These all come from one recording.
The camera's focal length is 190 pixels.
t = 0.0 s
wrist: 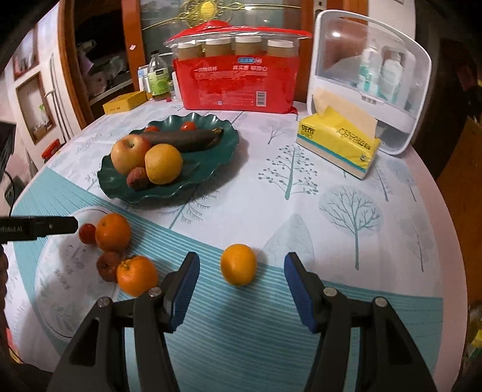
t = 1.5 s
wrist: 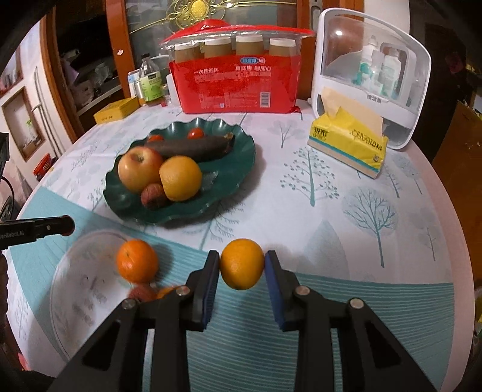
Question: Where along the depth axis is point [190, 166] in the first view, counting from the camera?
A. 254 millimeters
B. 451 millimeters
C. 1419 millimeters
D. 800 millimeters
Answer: A

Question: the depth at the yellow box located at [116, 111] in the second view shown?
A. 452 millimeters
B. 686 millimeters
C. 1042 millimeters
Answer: A

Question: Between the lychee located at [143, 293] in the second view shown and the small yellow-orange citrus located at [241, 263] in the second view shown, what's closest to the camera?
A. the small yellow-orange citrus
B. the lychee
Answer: A

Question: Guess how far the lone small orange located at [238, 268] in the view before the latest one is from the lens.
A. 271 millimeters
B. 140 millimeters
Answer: B

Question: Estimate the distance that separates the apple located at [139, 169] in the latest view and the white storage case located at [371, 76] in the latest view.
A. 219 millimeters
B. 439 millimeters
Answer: B

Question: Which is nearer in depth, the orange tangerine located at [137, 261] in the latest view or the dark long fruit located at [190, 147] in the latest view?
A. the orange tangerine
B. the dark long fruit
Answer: A

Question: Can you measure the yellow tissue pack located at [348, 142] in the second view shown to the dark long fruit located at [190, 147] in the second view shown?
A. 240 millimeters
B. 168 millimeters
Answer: A

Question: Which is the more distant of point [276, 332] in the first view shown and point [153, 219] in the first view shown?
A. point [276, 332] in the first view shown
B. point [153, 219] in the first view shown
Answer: B

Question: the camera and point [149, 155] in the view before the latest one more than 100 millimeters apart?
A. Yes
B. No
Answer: A

